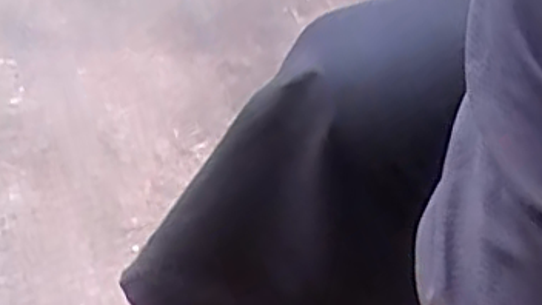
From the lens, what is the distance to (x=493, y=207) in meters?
0.262

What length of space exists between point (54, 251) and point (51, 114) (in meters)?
0.176

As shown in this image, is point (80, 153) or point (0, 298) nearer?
point (0, 298)

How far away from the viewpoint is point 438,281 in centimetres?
28.4

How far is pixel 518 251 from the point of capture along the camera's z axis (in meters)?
0.259

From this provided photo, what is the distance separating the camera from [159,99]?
94.5cm

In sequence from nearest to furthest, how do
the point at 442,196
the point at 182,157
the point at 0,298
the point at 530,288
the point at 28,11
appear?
the point at 530,288 < the point at 442,196 < the point at 0,298 < the point at 182,157 < the point at 28,11

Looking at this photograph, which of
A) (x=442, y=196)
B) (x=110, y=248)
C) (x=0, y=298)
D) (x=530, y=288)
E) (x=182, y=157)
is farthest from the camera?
(x=182, y=157)

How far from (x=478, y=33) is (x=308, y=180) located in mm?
96

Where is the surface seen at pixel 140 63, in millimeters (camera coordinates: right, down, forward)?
(-148, -101, 976)

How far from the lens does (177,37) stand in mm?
1019

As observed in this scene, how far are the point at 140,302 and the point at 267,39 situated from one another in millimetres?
735

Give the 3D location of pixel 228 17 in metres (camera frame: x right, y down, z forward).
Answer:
(-0.054, -0.170, 1.090)

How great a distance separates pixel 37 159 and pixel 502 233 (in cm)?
65.9

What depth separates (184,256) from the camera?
0.362m

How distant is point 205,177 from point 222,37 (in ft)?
2.373

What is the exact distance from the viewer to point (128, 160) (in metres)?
0.870

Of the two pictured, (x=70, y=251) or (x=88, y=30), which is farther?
(x=88, y=30)

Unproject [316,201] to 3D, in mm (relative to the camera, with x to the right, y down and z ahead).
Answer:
(17, 19, 335)

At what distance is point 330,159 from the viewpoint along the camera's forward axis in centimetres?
32.7

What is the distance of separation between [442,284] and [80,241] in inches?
21.75

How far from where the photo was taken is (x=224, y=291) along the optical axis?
371mm

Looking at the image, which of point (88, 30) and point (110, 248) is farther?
point (88, 30)
